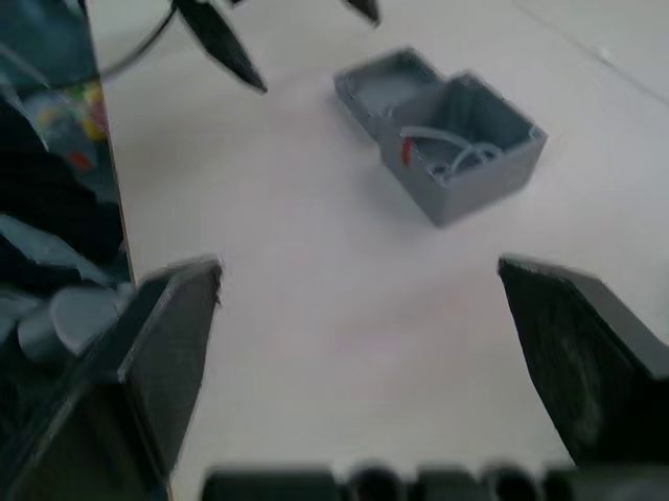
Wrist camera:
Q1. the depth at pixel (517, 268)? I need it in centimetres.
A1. 9.4

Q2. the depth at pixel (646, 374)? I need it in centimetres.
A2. 5.8

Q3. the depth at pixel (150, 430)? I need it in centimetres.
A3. 6.3

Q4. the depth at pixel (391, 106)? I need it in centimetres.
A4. 27.7

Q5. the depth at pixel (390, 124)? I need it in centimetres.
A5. 26.8

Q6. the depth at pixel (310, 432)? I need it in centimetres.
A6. 20.0

